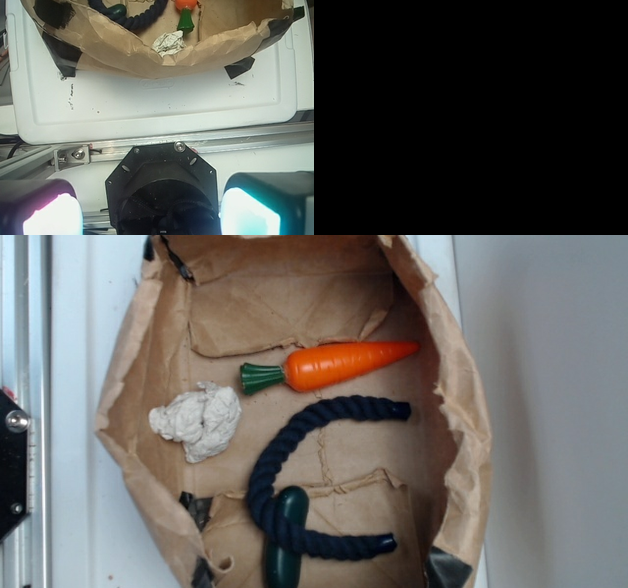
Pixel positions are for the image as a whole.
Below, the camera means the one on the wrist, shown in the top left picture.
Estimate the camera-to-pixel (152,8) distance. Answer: 26.3 cm from the camera.
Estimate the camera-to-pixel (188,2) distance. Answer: 25.4 cm from the camera.
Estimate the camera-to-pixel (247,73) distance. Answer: 29.7 cm from the camera.
